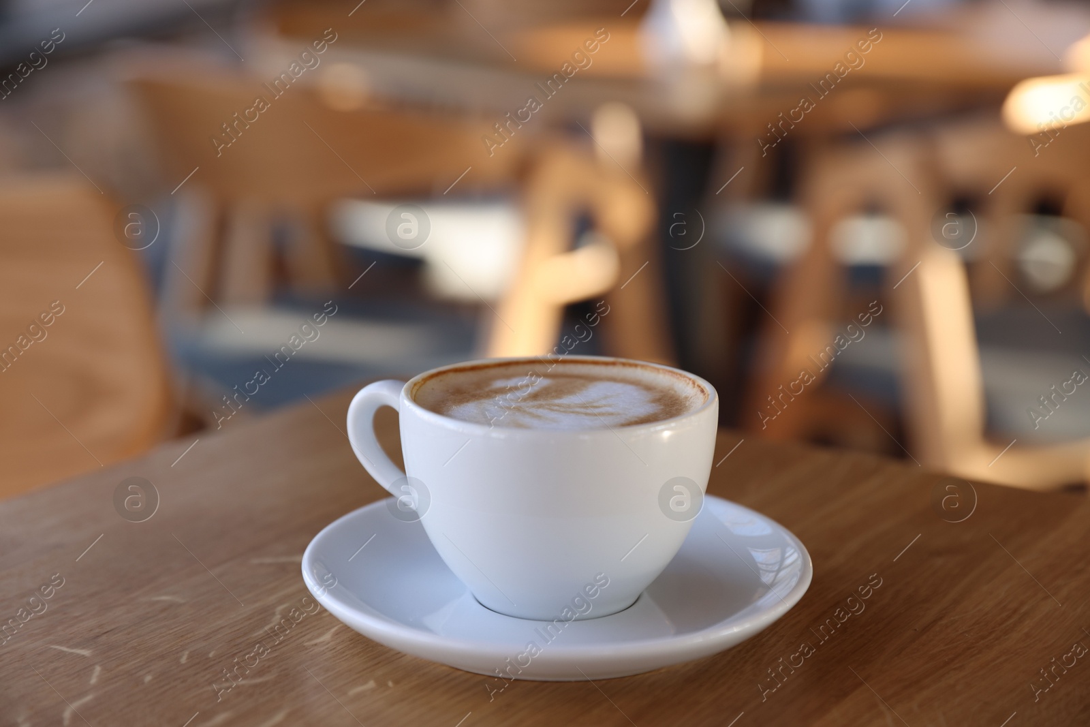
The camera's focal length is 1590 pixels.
How wide do my fingers need to spread to hold the cup handle in cm? 1.9
Would the white ceramic cup go between two walls 6 cm apart? Reply YES or NO. NO
For this photo, is the white ceramic cup or the wooden chair at 395,165 closer to the camera? white ceramic cup
Next, the distance between the wooden chair at 395,165 and the white ceramic cup at 544,497. Report lengths in cm. 97.8
